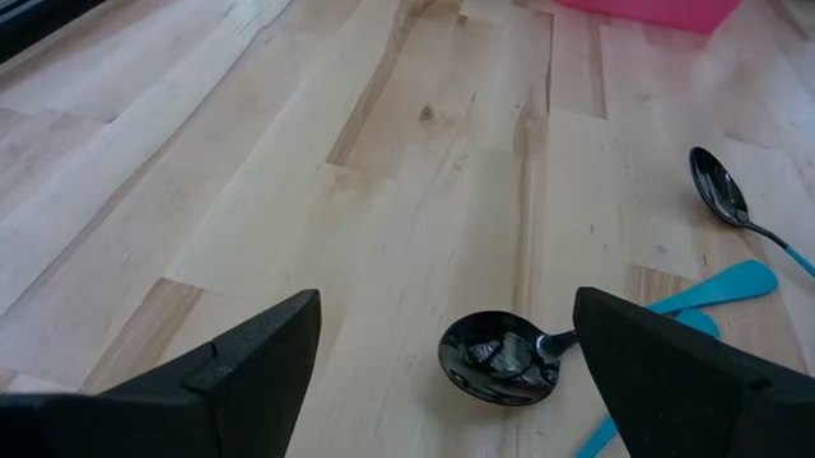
The gripper is lined up with the black spoon @ (501, 360) once it moves 24 millimetres right and 43 millimetres down.
From the hand's current position, the blue handle @ (701, 295) is to the right.
Only counting the approach direction, the black spoon @ (501, 360) is forward of the fingertip plane by 34 millimetres.
The gripper's remaining advance to be level with the blue handle @ (701, 295) is 92 millimetres.
